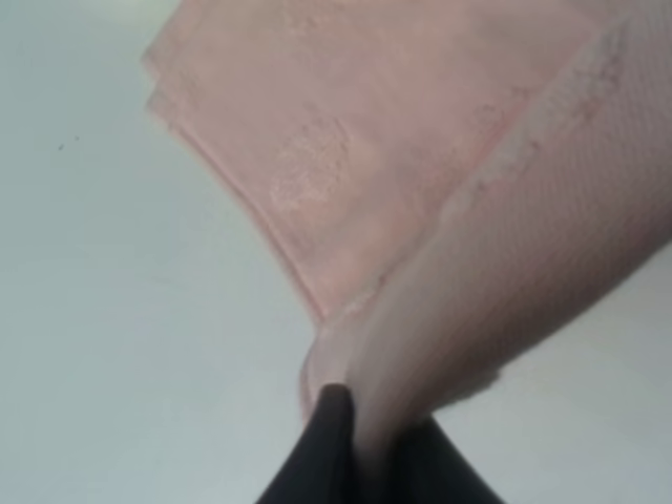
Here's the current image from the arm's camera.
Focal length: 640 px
Estimate how far from the lens the spot at 124,17 is. I need it in mm. Number only.
248
Can you tell how far the spot at 24,27 is from the camera, in mm? Number only.
265
Say the depth of the spot at 221,438. I need it in mm. Number only.
240
Roughly how far is the spot at 221,438 from the spot at 368,249 in the actual scene, in mm? Number only.
93
How far into the scene is the spot at 500,410, counting from the camera, in mm? Number only.
202
